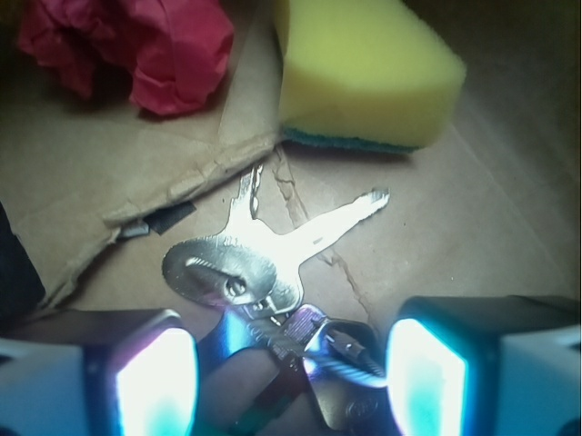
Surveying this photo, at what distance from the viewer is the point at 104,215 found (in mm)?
82

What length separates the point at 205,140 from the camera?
94 mm

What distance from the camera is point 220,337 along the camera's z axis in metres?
0.09

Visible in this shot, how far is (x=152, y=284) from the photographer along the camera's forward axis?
0.282ft

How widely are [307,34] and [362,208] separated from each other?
0.05 metres

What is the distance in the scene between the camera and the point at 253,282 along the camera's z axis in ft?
0.30

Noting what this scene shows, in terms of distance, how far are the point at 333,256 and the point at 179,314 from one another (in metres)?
0.05

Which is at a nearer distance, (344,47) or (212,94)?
(344,47)

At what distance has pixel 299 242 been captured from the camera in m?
0.09

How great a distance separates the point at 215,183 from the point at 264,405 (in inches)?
2.67

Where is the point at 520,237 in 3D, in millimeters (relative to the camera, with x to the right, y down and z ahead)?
(80, 5, 93)

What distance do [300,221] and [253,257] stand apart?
0.02 m

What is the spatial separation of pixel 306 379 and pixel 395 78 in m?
0.09

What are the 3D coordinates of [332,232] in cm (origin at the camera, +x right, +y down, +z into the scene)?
(1.7, 0.3, 9.3)

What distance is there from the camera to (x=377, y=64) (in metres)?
0.07

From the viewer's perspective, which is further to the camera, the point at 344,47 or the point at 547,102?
the point at 547,102

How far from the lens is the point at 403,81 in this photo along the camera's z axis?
0.07 metres

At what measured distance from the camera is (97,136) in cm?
9.2

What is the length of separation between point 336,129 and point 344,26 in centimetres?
2.5

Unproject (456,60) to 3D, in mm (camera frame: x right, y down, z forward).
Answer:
(44, -40, 70)
